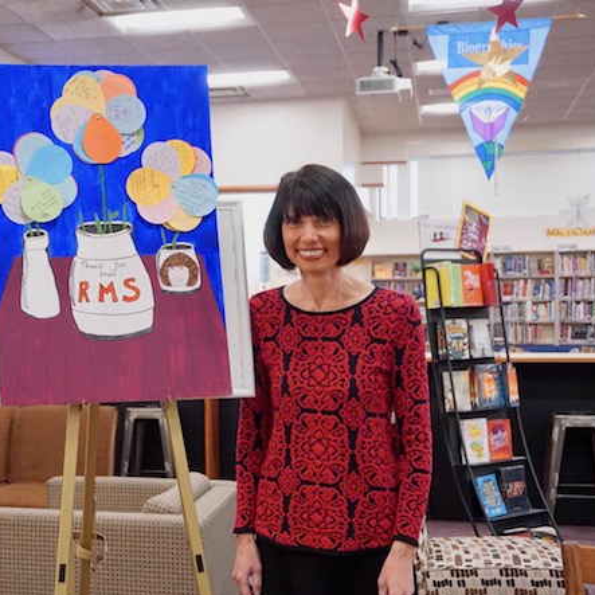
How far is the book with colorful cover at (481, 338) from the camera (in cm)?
470.7
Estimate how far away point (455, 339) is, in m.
4.625
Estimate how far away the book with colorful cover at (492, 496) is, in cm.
460.2
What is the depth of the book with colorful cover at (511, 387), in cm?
475.0
